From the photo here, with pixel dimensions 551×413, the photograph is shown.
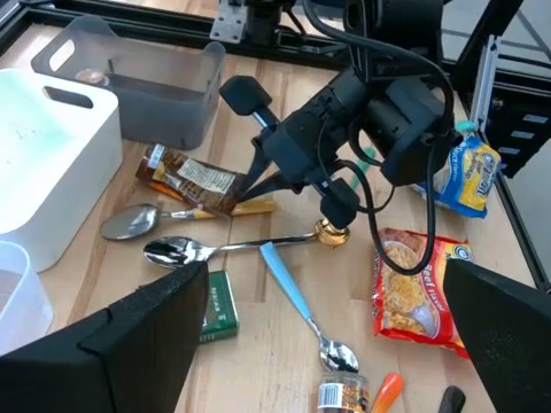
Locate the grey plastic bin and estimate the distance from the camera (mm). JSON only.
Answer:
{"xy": [172, 109], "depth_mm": 447}

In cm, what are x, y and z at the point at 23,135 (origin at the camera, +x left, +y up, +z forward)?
(29.6, 8.3, 45.1)

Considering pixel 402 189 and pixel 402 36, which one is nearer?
pixel 402 36

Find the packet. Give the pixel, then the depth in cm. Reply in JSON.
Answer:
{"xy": [191, 181], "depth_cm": 43.8}

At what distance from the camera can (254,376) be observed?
0.328m

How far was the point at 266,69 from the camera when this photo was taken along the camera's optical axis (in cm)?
62.2

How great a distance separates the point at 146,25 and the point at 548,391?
2.314ft

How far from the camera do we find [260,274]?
390 millimetres

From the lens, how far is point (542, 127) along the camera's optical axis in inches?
27.28

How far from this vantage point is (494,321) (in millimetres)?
82

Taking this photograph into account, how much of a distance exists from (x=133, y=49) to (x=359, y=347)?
0.509 metres

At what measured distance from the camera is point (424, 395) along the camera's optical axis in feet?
1.094

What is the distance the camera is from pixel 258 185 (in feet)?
1.326

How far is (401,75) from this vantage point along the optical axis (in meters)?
0.295

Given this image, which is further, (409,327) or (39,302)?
(409,327)

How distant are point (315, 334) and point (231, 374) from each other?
3.40 inches

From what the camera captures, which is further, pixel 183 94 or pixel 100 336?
pixel 183 94

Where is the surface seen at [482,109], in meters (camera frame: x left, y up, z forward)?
(-0.344, 0.161, 0.596)

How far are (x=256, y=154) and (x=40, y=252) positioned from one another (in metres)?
0.218
